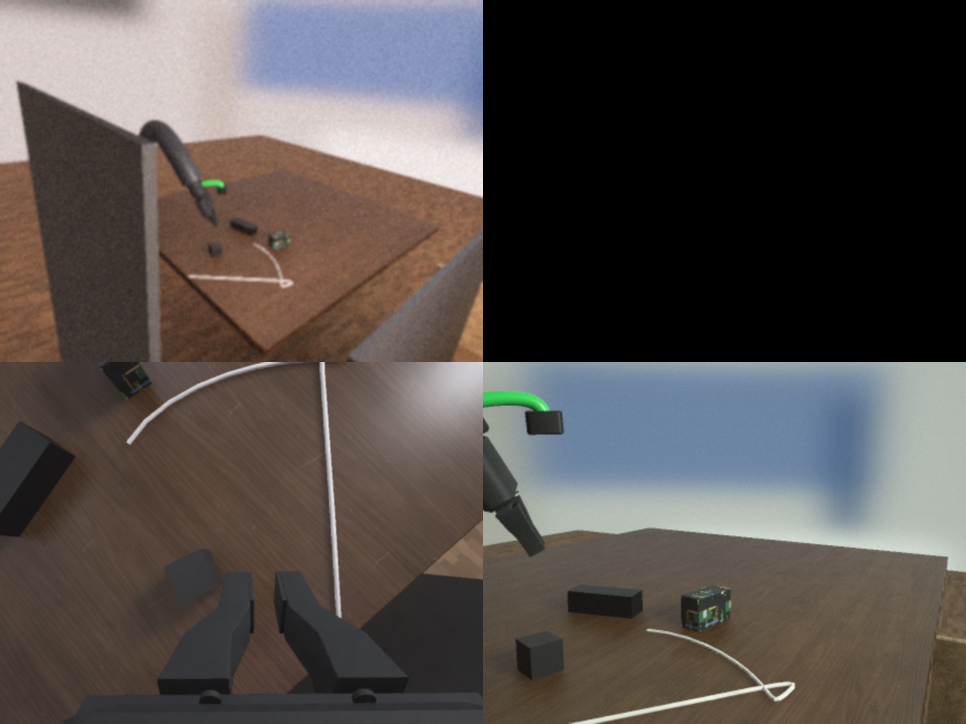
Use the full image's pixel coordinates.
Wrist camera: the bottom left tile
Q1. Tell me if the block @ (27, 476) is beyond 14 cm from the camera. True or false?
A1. true

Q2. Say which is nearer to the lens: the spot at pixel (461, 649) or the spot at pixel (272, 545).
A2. spot at pixel (272, 545)

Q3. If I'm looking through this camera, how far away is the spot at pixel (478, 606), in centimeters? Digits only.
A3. 59.3

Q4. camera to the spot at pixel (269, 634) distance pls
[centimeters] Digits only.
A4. 27.7

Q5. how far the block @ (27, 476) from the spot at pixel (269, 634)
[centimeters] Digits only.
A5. 31.0

